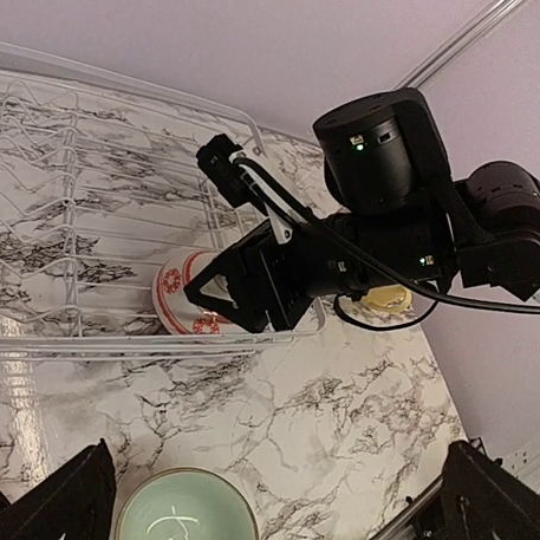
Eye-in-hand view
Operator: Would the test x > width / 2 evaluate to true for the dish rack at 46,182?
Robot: no
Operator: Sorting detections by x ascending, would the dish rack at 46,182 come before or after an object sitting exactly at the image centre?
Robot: before
